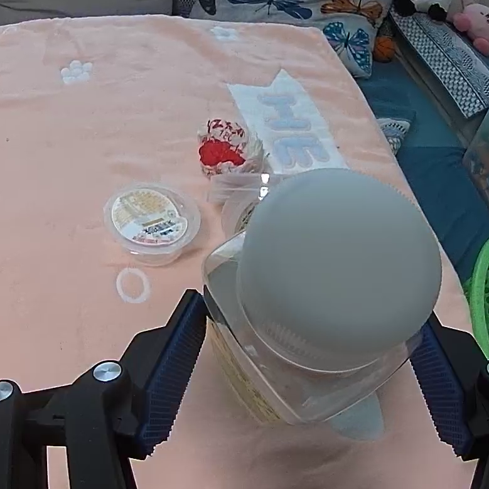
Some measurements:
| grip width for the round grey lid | 5 centimetres |
